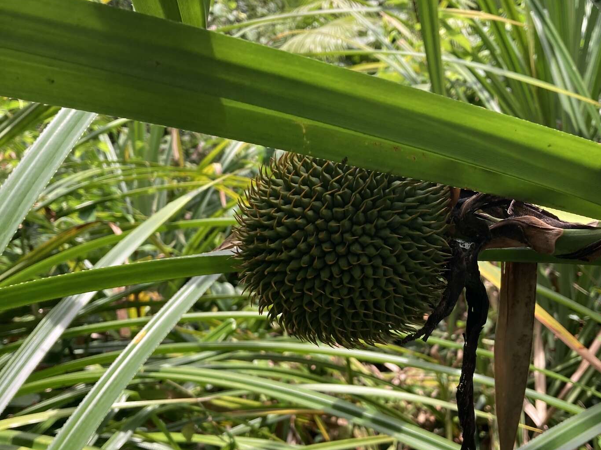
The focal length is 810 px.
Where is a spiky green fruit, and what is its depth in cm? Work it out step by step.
Position in the image: (342, 249)
Edges: (240, 226), (443, 271)
Apparent size = √((443 - 240)² + (271 - 226)²) = 208 px
Physical size ≈ 14.0 cm
Distance from the camera = focal length × physical size / apparent size = 810 × 14.0 / 208 = 54.5 cm
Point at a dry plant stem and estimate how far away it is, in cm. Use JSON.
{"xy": [465, 414], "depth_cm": 52.4}
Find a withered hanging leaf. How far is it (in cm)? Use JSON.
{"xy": [512, 359], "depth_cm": 56.4}
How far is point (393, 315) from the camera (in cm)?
54.6
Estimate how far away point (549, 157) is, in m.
0.420
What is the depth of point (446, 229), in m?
0.534
